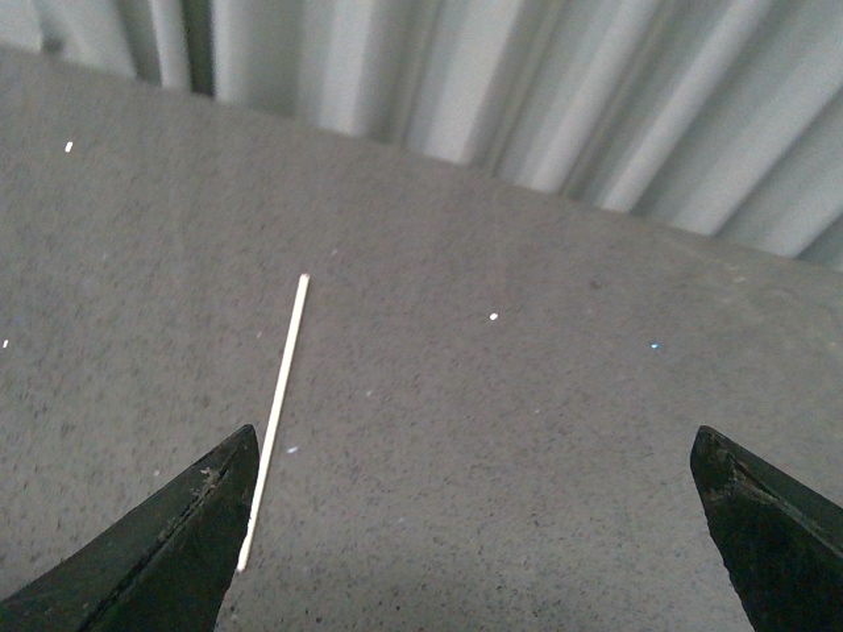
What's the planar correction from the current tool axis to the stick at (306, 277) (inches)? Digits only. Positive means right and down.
-4.1, 4.6
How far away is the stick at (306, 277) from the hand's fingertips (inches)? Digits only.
14.0
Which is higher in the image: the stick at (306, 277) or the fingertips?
the stick at (306, 277)
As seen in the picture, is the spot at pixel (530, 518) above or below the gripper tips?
below
